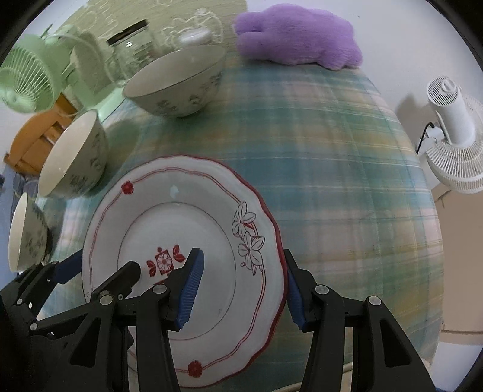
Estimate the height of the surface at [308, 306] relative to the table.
It's 6.1 cm up.
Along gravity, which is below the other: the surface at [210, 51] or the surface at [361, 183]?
It's the surface at [361, 183].
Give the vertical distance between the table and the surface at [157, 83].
Its height is 4.3 cm.
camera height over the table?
The camera is at 14.1 cm.
